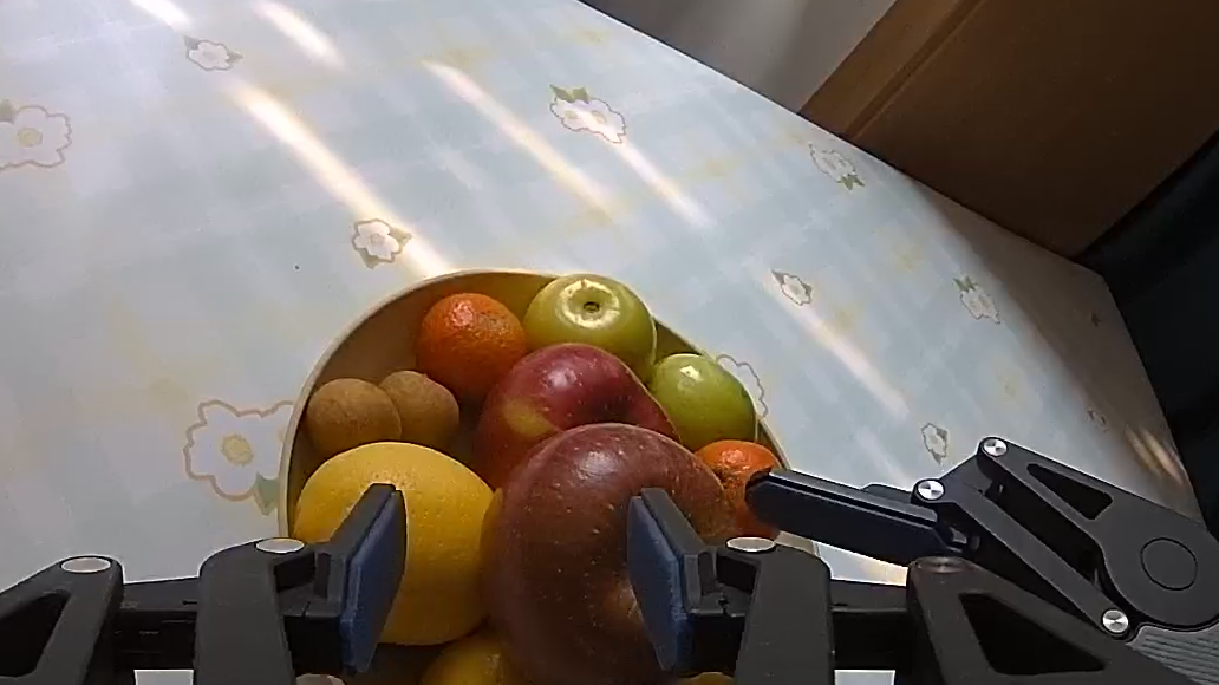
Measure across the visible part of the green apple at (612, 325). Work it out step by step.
Real size ≈ 4.5 cm
Edges: (532, 300), (656, 339)
Size in the image = √((656 - 532)² + (339 - 300)²) = 130 px
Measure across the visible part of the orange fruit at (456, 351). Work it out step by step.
Real size ≈ 3.3 cm
Edges: (432, 377), (503, 304)
Size in the image = √((503 - 432)² + (377 - 304)²) = 102 px
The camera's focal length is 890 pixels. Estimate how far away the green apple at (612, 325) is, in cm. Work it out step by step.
Distance = focal length · real size / size in the image = 890 · 4.5 / 130 = 30.8 cm
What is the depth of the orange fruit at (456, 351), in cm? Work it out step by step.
Distance = focal length · real size / size in the image = 890 · 3.3 / 102 = 28.8 cm
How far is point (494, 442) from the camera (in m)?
0.244
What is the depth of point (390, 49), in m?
0.404
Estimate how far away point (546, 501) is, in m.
0.161
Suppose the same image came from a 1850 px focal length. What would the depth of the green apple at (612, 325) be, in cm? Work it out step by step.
Distance = focal length · real size / size in the image = 1850 · 4.5 / 130 = 64.0 cm
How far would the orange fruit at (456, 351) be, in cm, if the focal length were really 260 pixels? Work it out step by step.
Distance = focal length · real size / size in the image = 260 · 3.3 / 102 = 8.4 cm
